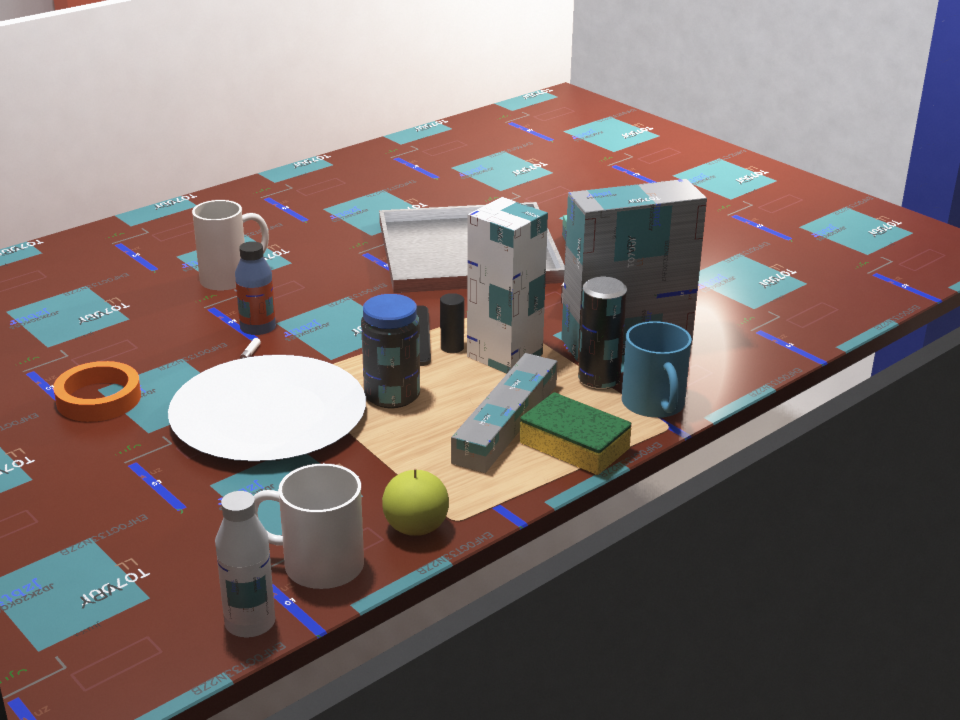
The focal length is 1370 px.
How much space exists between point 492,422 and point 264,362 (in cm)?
33.2

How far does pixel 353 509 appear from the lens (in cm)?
134.0

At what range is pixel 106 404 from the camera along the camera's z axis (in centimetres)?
161.7

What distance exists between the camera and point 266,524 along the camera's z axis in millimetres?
1456

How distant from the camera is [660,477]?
117.28 inches

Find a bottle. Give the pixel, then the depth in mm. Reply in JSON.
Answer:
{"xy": [244, 568], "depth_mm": 1262}

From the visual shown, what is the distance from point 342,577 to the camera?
1367 mm

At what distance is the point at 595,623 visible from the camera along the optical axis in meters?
1.14

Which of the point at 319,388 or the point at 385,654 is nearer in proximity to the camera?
the point at 385,654

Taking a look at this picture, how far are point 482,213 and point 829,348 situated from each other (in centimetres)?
50.0

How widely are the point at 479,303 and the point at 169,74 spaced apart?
0.71 metres

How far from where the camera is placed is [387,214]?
209.9 centimetres

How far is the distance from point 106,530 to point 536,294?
59.3 centimetres

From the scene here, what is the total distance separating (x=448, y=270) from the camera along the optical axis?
196.6cm

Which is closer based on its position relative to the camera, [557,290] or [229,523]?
[229,523]

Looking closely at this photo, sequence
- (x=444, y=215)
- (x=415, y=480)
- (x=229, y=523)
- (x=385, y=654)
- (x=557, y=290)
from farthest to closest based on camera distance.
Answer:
1. (x=444, y=215)
2. (x=557, y=290)
3. (x=415, y=480)
4. (x=229, y=523)
5. (x=385, y=654)

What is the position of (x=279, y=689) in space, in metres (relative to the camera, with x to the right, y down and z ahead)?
(-0.354, 0.582, 2.415)

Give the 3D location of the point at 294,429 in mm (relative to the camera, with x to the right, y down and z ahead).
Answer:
(-217, 81, 1603)
